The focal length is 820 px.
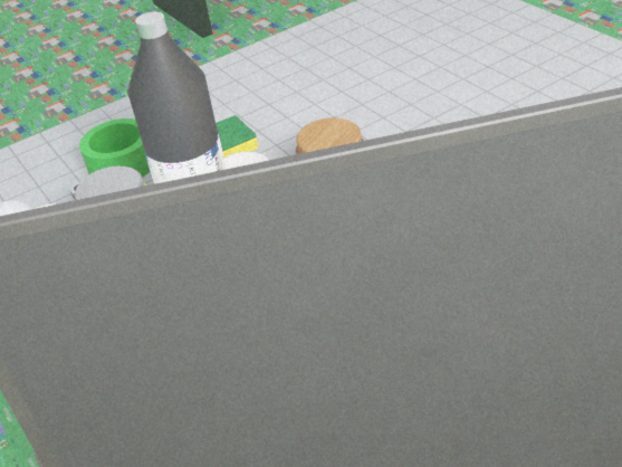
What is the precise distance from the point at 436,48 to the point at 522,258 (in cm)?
97.7

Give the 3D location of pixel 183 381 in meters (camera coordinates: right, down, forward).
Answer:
(-0.072, 0.084, 0.466)

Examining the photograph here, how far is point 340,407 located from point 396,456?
0.238ft

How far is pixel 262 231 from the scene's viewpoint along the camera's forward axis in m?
0.409

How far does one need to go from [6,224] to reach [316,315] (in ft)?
0.557

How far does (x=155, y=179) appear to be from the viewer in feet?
3.153

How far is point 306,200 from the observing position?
40.2 centimetres

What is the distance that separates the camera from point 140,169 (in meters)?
1.176

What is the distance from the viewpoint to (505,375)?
519mm

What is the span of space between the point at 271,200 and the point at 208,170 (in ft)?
1.846

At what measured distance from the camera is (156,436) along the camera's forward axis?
0.491 metres

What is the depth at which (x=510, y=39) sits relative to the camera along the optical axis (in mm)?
1367

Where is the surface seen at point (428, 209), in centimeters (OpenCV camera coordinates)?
(6.0, -1.2, 42.1)

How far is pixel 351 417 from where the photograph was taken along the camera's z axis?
1.691 ft

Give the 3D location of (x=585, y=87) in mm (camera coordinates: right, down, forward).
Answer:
(410, -218, 1231)

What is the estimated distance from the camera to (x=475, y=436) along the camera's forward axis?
1.817 ft
